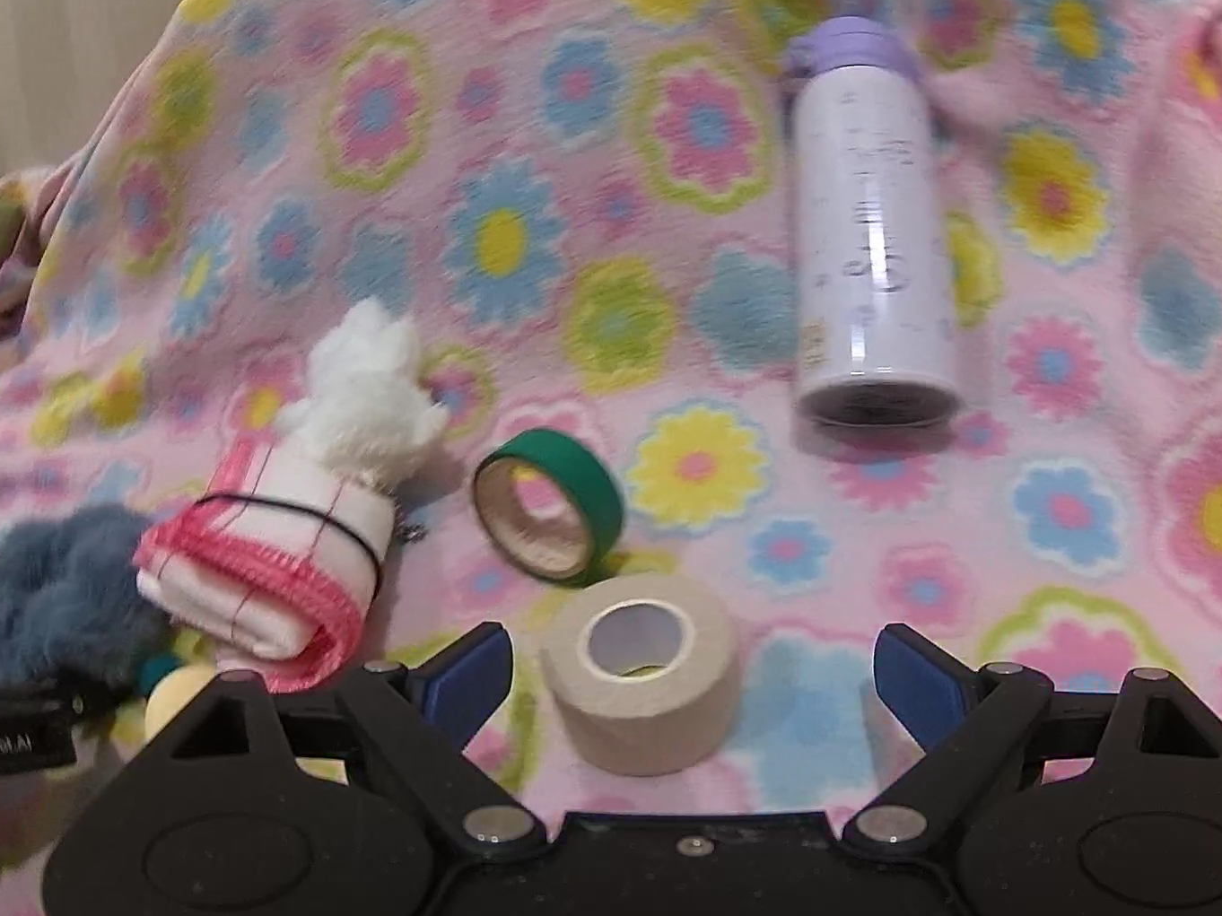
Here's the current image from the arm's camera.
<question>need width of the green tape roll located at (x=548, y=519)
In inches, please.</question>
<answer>1.9 in</answer>
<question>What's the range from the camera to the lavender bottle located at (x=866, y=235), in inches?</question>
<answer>Approximately 9.0 in.</answer>
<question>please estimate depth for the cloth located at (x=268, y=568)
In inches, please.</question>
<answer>About 5.9 in.</answer>
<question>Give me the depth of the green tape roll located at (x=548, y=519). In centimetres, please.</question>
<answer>It's roughly 22.5 cm from the lens.</answer>
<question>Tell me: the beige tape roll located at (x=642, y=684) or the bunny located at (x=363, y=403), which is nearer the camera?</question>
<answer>Pretty sure it's the beige tape roll.</answer>
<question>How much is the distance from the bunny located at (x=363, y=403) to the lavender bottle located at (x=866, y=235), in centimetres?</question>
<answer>Close to 19.1 cm.</answer>
